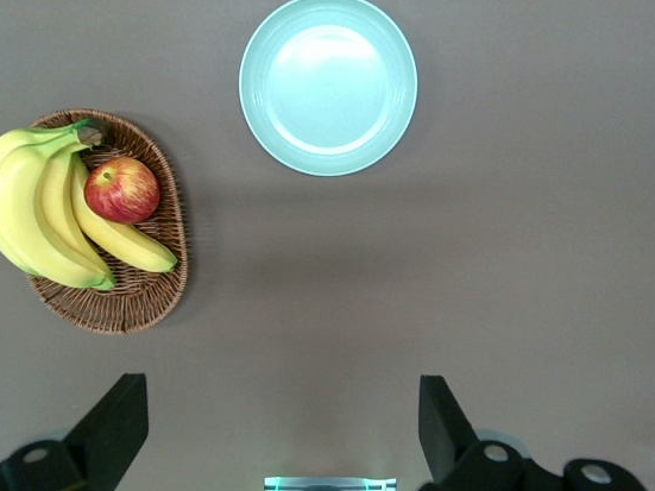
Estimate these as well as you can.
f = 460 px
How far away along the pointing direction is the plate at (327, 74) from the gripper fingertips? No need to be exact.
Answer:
38 centimetres
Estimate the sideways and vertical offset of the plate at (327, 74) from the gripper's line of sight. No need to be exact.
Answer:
3 centimetres right, then 19 centimetres up
